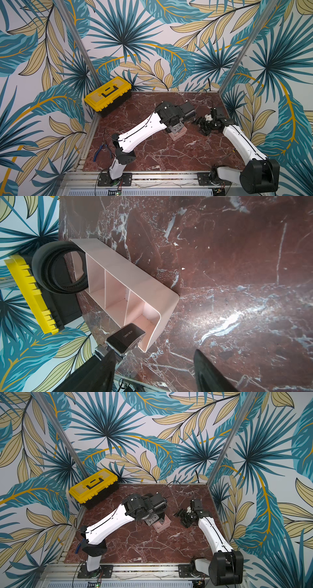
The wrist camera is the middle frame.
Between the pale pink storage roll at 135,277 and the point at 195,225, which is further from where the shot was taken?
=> My answer is the pale pink storage roll at 135,277.
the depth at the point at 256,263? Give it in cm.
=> Roughly 13.5cm from the viewpoint.
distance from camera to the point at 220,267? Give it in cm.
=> Approximately 15.9cm.
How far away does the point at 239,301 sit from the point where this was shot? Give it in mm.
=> It's about 159mm away.
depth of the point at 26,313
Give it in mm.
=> It's 614mm away.
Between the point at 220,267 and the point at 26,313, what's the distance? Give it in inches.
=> The distance is about 37.0in.
